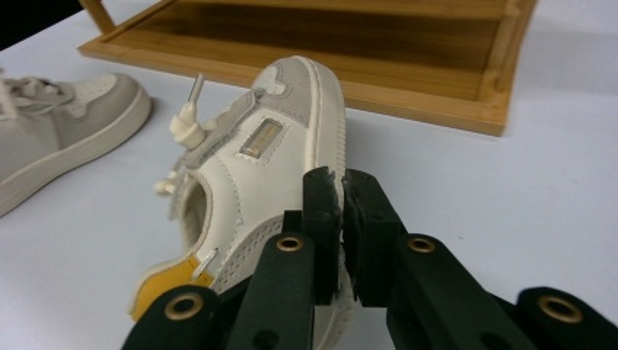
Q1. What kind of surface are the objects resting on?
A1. A smooth, whitish flat surface

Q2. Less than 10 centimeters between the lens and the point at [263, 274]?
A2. yep

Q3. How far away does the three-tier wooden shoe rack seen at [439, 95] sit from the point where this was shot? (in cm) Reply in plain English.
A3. Approximately 23 centimeters.

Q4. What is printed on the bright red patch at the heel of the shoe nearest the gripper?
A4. The patch at that shoe's heel is yellow, not red.

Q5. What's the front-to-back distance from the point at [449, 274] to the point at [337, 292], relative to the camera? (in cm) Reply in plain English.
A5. It's 2 centimeters farther away.

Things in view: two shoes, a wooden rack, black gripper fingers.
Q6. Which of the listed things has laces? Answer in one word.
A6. Shoes

